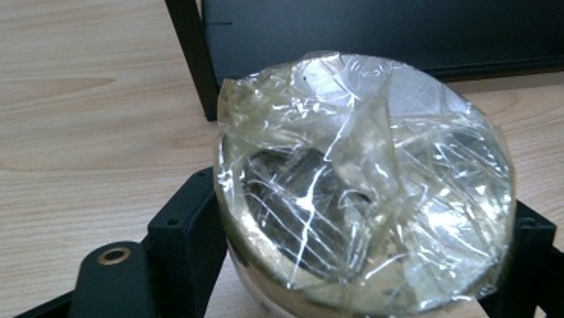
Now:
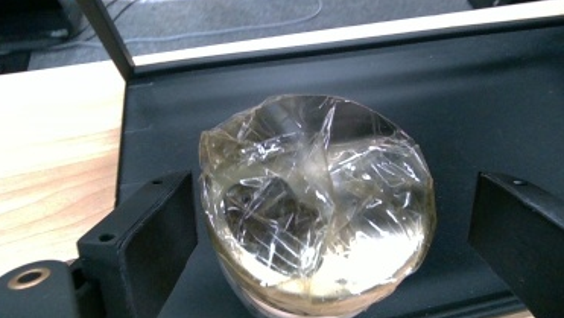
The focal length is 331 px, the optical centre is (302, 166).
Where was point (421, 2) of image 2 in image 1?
out of view
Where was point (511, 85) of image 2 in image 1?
out of view
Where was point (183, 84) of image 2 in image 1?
out of view
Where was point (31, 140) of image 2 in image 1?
out of view
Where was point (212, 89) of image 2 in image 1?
out of view
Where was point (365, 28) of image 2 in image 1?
out of view
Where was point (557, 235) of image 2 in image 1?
on the gripper
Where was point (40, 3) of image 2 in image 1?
out of view
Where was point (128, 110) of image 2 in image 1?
out of view
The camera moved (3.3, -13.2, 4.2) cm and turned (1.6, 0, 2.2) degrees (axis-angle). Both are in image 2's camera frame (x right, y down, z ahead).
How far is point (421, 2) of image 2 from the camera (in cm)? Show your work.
In image 1: out of view, so can't triangulate
Depth by eye ≈ 139.9 cm
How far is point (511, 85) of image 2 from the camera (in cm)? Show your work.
In image 1: out of view, so can't triangulate
Depth by eye ≈ 24.2 cm
